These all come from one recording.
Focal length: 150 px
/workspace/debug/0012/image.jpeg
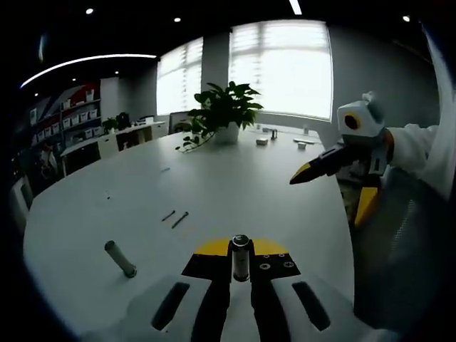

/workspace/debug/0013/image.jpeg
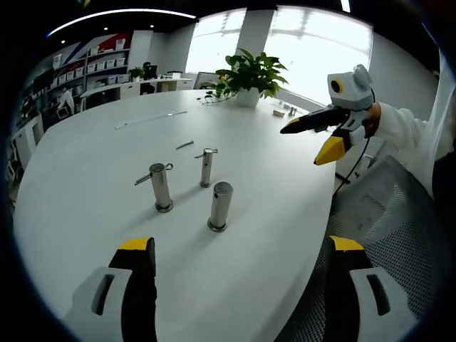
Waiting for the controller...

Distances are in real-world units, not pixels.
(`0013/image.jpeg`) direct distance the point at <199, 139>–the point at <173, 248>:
0.3 m
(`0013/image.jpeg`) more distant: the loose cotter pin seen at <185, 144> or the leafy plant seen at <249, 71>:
The leafy plant
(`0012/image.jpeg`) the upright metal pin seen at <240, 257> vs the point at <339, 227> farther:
The point at <339, 227>
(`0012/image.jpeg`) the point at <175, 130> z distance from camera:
1.8 m
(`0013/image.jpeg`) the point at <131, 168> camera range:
0.2 m
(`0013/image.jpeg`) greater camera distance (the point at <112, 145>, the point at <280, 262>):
The point at <112, 145>
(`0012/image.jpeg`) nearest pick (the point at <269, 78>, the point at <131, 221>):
The point at <131, 221>
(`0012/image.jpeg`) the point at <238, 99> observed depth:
0.7 m
